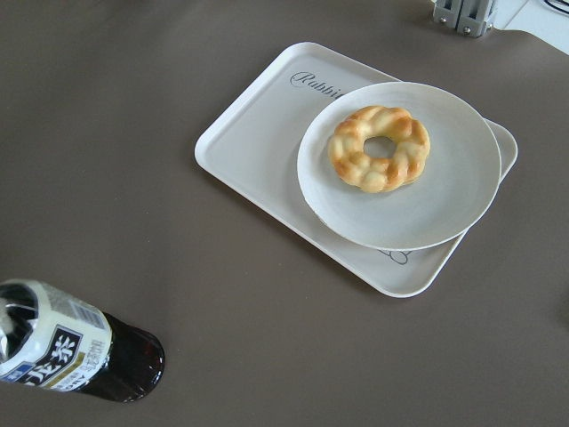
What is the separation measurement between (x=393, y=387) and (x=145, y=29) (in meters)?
0.590

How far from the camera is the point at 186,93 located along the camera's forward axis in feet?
1.801

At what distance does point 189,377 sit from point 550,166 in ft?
1.352

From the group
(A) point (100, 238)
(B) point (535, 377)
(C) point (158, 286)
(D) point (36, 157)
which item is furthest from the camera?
(D) point (36, 157)

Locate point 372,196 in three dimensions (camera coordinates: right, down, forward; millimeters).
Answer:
(91, -17, 429)

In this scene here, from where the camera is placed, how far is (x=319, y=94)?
50.6 cm

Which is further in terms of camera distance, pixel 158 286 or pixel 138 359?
pixel 158 286

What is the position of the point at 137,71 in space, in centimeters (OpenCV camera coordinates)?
(-21.1, -20.0, 58.5)

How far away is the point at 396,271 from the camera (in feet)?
1.293

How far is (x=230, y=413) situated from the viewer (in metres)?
0.367

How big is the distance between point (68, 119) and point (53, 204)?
0.133m

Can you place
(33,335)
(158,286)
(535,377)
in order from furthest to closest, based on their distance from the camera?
(158,286) → (535,377) → (33,335)

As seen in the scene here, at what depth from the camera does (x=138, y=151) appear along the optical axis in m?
0.520

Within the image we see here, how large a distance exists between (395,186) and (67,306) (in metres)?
0.304

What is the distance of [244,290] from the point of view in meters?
0.414

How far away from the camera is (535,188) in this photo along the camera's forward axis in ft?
1.338

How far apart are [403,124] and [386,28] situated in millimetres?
182

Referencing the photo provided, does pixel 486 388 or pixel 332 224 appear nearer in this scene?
pixel 486 388

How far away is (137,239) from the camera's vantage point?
0.463 m

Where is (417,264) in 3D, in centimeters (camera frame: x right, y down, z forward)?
(12.6, 5.0, 39.4)

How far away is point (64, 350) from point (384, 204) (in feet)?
1.008

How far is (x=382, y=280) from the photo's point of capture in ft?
1.285

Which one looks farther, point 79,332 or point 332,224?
point 332,224
